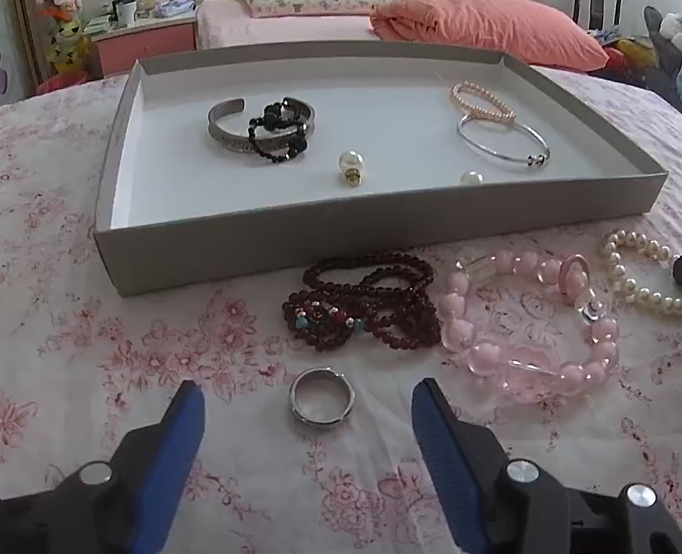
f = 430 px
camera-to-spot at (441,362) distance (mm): 153
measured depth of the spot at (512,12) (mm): 1086
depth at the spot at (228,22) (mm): 1429
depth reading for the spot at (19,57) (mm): 1401
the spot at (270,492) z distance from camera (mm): 115
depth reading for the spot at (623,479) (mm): 121
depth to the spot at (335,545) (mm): 106
